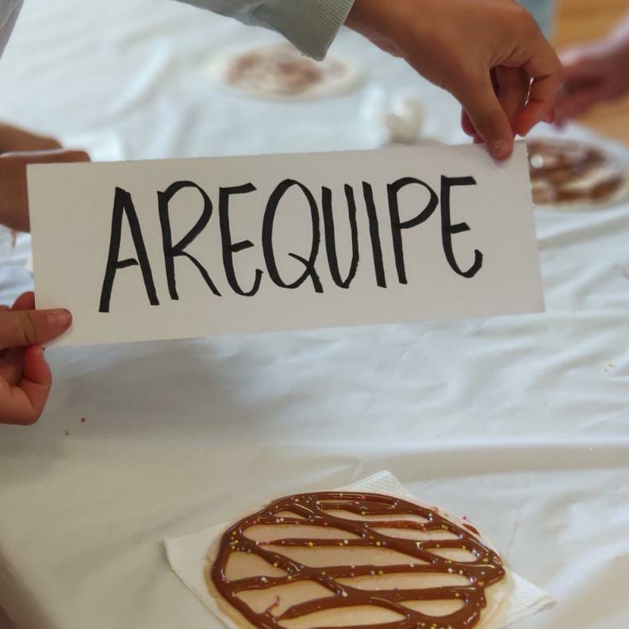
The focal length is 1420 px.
What is the longest measurement of the white sign board? Measure in meters. No need to be exact. Format: JSON
Answer: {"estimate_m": 0.28}
